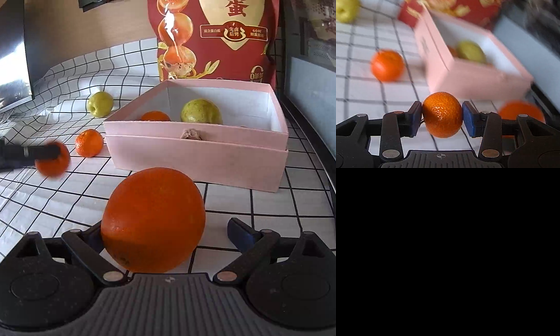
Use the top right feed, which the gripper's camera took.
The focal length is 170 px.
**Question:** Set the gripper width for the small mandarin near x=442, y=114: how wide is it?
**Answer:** approximately 31 millimeters

